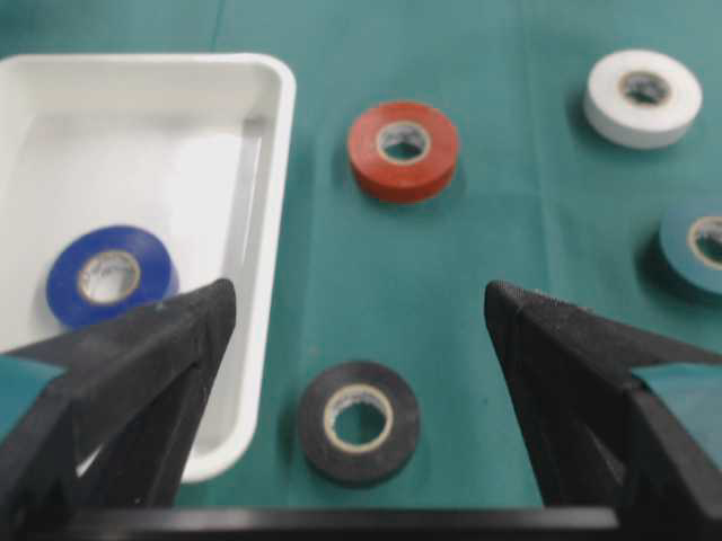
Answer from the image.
Okay, the surface at 610,70 versus the surface at 439,362: which one's closer to the camera?
the surface at 439,362
Say the depth of the surface at 525,269.
17.6 in
Is it the surface at 588,504 or the surface at 131,183 that's closer to the camera?
the surface at 588,504
does the camera sit more than 26 in from the surface at 640,309
Return a boolean.
false
What's the straight distance from the surface at 138,278 over to the surface at 439,362?
7.3 in
Depth reading at the surface at 138,278?
16.8 in
how far between the surface at 525,269 and the surface at 131,183
10.6 in
